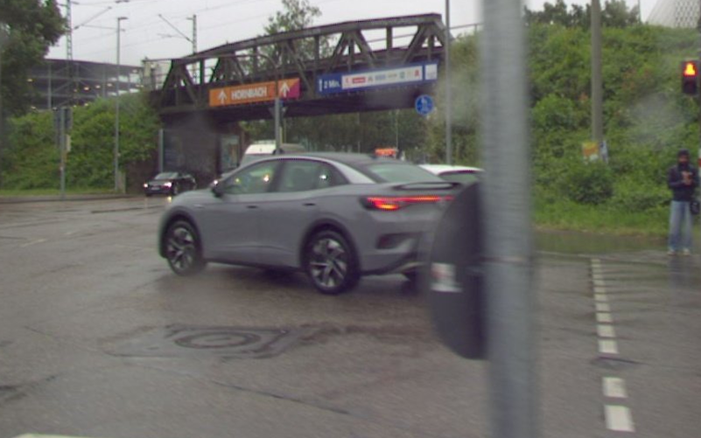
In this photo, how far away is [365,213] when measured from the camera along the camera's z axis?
949 centimetres

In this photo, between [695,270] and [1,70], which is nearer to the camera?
[695,270]

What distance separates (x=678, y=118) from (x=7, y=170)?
4859cm

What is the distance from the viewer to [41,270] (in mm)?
13042

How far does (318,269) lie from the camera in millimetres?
10105

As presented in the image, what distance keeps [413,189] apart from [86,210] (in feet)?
154

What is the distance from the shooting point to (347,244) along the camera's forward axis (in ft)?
31.8

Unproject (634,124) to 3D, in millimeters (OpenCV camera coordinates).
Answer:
(8440, -2720, 25194)

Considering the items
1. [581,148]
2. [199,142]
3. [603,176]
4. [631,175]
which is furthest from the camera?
[199,142]

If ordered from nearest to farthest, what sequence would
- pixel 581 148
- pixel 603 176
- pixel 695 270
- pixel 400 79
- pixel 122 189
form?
pixel 695 270 < pixel 603 176 < pixel 581 148 < pixel 400 79 < pixel 122 189

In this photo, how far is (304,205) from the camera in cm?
1013

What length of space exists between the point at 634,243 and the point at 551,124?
8.89m

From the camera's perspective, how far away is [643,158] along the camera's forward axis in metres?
22.1

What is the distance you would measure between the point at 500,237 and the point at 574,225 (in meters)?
9.28

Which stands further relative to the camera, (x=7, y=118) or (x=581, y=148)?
(x=7, y=118)

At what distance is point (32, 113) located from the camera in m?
60.8

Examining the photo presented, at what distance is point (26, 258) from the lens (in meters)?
14.5

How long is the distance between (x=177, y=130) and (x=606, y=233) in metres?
51.2

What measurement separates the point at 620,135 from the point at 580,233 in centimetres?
692

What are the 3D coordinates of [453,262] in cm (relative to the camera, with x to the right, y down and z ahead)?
(111, 45, 926)

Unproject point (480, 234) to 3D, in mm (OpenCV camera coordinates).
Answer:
(1429, 170, 9532)

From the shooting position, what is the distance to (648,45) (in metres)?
29.7

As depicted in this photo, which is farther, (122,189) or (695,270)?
(122,189)
